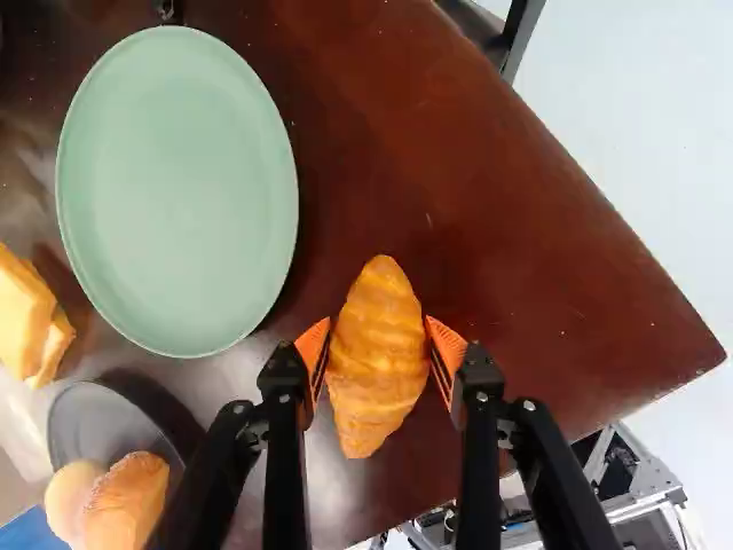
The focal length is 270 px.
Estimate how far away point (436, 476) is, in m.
0.21
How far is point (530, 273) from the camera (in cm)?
17.1
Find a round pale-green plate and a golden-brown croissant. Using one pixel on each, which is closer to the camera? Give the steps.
Round pale-green plate: at (179, 190), depth ~ 22.2 cm
Golden-brown croissant: at (377, 364), depth ~ 15.7 cm
Depths: 15.7 < 22.2
Closer to the camera: golden-brown croissant
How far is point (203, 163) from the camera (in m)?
0.21
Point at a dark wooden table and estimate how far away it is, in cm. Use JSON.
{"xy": [514, 234], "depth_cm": 17.0}
